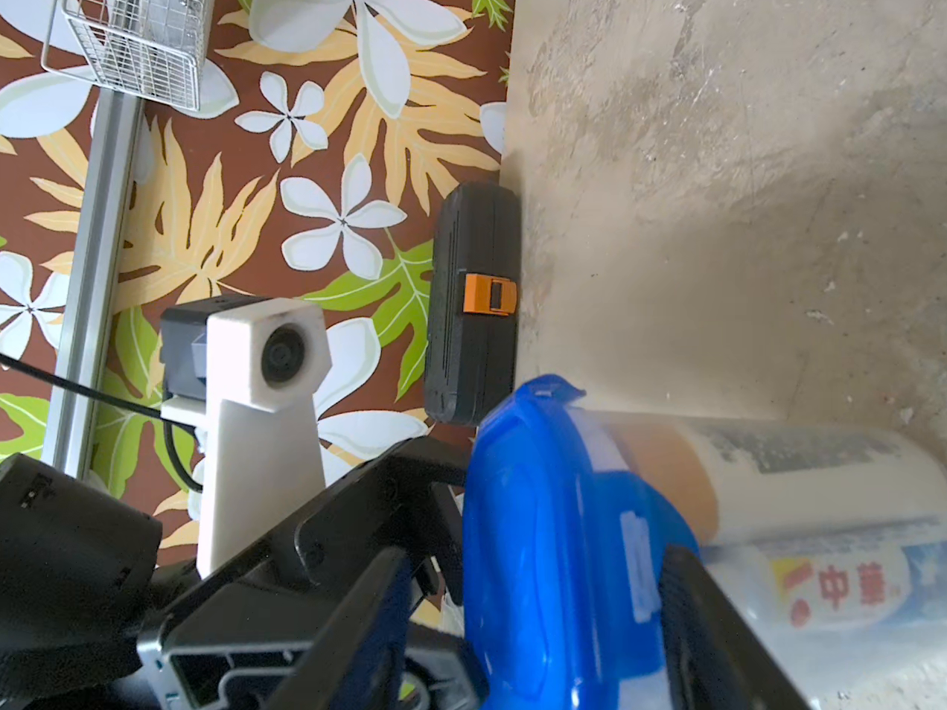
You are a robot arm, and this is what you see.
Along the gripper's axis, how far is the blue lid near (x=569, y=531) ahead of the jaws? About 1.0 cm.
Could you tell me how far to the left or right the blue lid near (x=569, y=531) is from the fingers? Right 0.8 cm.
